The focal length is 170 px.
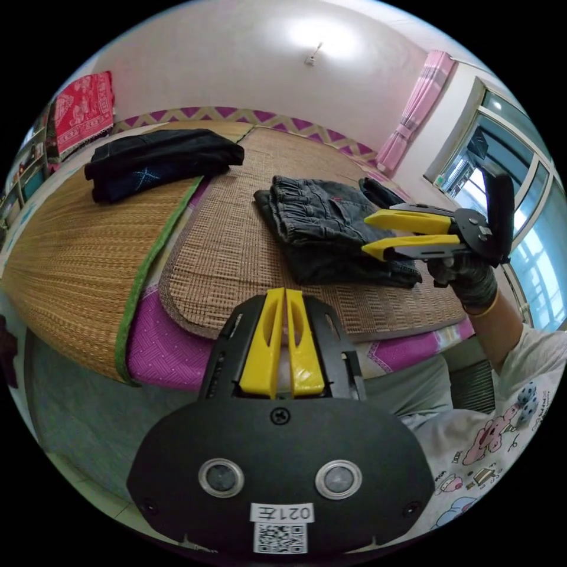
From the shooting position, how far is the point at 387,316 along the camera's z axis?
286 mm

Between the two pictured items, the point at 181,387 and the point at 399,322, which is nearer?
the point at 181,387

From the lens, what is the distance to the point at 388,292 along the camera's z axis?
324 mm

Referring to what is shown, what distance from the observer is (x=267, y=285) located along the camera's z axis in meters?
0.241

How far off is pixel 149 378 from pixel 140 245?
0.644ft

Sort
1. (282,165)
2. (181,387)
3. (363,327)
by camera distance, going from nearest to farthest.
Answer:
(181,387) → (363,327) → (282,165)

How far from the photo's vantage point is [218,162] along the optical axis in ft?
1.100

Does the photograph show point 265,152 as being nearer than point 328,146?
Yes

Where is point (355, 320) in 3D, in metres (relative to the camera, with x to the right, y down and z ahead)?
(0.113, 0.052, 0.259)

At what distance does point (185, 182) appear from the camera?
31.3 centimetres

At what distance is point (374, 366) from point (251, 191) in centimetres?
46.5

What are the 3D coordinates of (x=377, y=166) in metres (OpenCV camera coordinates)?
(1.120, -1.519, 1.556)

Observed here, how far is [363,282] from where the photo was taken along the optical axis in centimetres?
30.9

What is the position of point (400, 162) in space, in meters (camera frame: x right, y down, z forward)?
(1.247, -1.399, 1.263)

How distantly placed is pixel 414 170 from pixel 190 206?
1988 millimetres

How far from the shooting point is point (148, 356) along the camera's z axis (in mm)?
150

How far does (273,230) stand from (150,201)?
0.280m

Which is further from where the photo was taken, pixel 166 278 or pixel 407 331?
pixel 407 331

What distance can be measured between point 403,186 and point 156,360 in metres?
2.144

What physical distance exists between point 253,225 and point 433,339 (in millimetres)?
497

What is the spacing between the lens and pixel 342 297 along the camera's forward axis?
274mm

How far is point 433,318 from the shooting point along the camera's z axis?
1.111 ft

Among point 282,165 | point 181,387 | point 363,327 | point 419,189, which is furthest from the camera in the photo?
point 419,189
